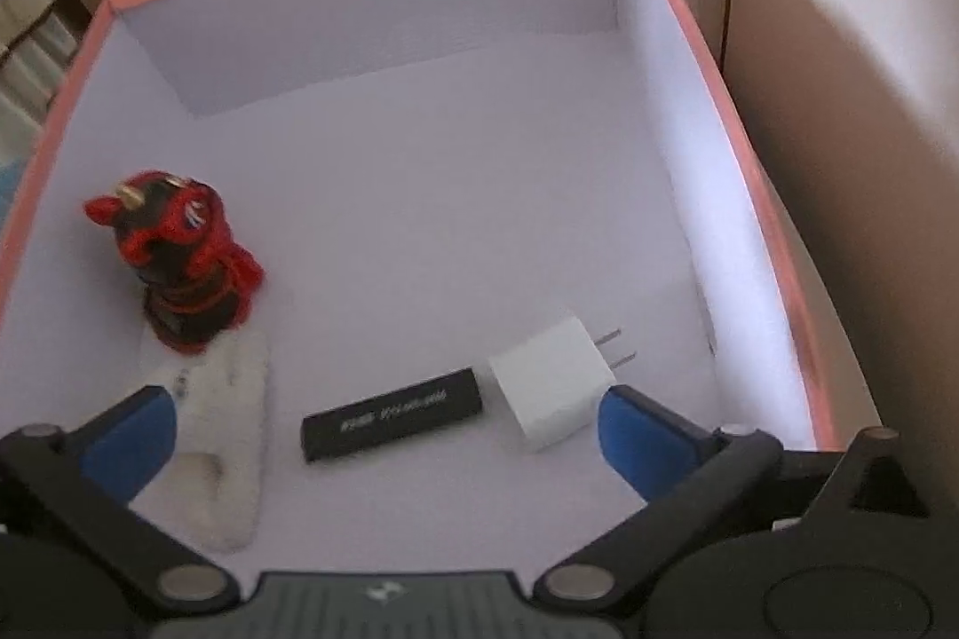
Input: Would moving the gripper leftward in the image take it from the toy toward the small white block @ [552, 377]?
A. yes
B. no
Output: B
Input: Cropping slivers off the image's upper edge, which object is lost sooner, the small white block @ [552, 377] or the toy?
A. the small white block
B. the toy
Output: B
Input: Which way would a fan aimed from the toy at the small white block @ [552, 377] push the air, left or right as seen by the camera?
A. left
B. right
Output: B
